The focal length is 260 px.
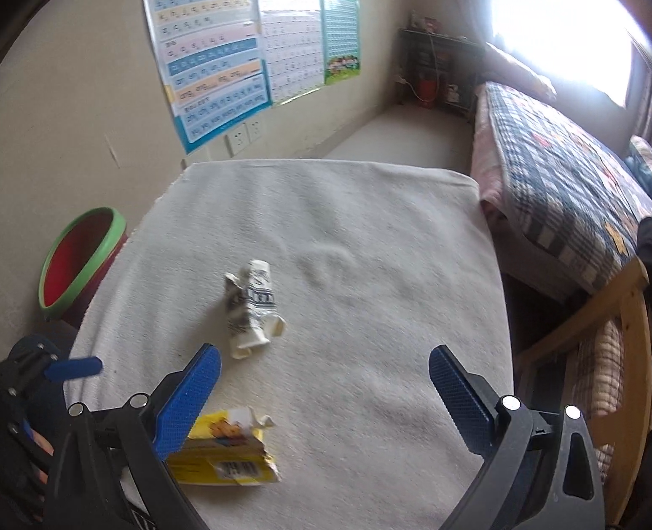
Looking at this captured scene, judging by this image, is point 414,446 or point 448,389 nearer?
point 448,389

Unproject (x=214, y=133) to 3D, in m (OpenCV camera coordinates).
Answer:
(-0.344, -0.413, 0.678)

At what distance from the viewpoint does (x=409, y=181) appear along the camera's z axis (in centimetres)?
37.0

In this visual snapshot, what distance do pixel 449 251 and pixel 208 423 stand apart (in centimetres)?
30.1

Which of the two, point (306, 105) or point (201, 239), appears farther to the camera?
point (306, 105)

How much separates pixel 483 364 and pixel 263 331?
0.208 meters

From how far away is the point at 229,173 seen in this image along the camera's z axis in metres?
0.417

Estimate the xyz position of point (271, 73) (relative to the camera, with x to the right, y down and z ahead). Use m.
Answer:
(-0.195, -0.700, 0.741)

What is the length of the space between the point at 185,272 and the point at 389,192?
0.298 meters

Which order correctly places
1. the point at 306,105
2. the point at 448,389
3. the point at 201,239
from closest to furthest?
1. the point at 448,389
2. the point at 201,239
3. the point at 306,105

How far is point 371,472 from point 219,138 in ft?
2.878

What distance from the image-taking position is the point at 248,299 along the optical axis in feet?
0.677

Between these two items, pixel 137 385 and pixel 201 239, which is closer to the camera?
pixel 137 385

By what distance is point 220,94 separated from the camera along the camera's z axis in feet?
2.033

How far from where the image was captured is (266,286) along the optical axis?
24.5 cm

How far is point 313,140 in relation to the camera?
3.827 ft

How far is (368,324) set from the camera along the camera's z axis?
0.784 feet

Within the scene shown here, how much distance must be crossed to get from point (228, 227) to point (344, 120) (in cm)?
129.8

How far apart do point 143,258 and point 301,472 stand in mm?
336

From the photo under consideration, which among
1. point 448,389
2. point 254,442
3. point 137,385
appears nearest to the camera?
point 448,389

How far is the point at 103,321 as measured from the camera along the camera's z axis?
0.240 meters

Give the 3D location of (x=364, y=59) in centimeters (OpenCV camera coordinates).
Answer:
(23.6, -125.4, 119.7)

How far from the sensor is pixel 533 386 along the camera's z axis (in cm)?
34.4
